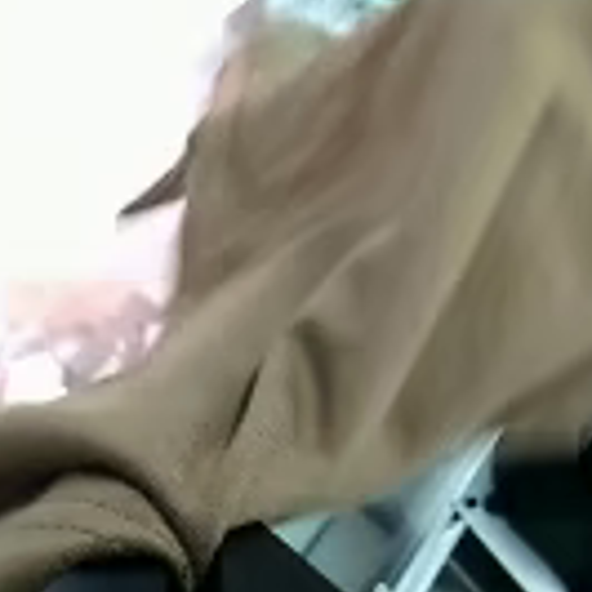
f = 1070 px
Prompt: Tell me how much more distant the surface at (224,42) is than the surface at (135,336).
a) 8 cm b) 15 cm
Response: b

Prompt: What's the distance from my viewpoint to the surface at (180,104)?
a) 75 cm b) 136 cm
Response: a

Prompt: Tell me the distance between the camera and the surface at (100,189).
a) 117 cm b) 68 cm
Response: b

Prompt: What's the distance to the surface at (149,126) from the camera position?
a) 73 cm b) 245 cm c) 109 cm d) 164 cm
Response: a

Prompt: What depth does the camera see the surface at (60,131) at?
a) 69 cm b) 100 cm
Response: a

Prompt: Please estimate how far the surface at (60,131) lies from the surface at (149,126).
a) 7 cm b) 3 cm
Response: a

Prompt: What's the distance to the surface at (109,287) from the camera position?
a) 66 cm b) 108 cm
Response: a

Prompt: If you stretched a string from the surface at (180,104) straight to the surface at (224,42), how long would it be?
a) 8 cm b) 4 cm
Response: a

